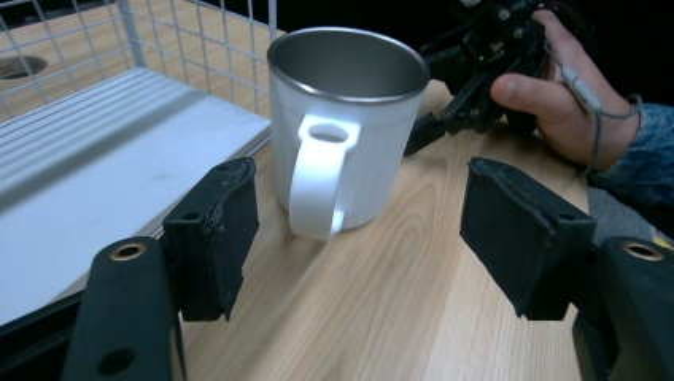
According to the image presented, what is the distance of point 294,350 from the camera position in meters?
0.172

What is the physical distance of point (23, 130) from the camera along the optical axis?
24.1 cm

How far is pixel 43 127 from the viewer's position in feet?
0.806

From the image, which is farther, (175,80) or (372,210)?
(175,80)

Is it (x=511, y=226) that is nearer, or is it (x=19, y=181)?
(x=511, y=226)

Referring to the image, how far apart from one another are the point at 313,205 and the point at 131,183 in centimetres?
13.8

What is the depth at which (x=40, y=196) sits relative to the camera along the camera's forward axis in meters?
0.203

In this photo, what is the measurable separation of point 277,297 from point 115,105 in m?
0.210

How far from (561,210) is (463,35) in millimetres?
259

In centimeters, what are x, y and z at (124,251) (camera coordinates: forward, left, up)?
(7.3, 4.5, -1.3)

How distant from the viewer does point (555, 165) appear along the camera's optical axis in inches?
12.13

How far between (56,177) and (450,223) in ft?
0.856

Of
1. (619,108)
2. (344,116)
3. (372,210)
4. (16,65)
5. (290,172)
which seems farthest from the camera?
(16,65)

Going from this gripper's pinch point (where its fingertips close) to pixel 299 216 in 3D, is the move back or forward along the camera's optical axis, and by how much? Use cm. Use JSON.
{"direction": "forward", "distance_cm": 4.9}

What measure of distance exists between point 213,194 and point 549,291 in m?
0.081

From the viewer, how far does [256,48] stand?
1.351 ft

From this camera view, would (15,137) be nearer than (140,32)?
Yes

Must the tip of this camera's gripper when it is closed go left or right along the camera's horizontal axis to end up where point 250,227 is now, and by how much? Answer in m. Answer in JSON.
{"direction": "left", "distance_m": 0.030}

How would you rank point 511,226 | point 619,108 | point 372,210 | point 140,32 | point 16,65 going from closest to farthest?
point 511,226
point 372,210
point 619,108
point 16,65
point 140,32

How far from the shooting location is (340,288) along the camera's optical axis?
0.200 metres

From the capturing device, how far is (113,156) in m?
0.233

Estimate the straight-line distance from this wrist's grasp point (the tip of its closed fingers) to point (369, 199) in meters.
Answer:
0.105

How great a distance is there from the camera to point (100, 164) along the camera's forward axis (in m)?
0.227

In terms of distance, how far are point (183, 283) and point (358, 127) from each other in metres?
0.108

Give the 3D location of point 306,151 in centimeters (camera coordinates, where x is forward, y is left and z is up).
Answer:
(14.6, 1.3, 1.7)

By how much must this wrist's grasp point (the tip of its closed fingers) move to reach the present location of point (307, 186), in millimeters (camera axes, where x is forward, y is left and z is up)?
(40, 17, -3)

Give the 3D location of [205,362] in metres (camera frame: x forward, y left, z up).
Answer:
(0.164, 0.063, -0.082)
